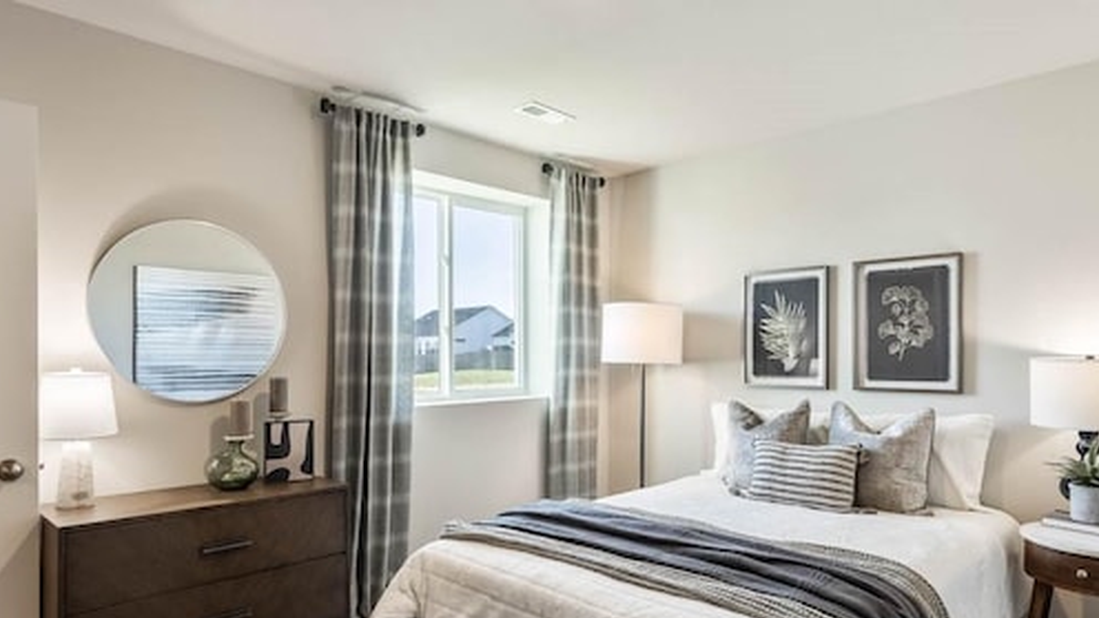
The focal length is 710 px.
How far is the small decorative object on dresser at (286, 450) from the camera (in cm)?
294.1
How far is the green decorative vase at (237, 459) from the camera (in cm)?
269.1
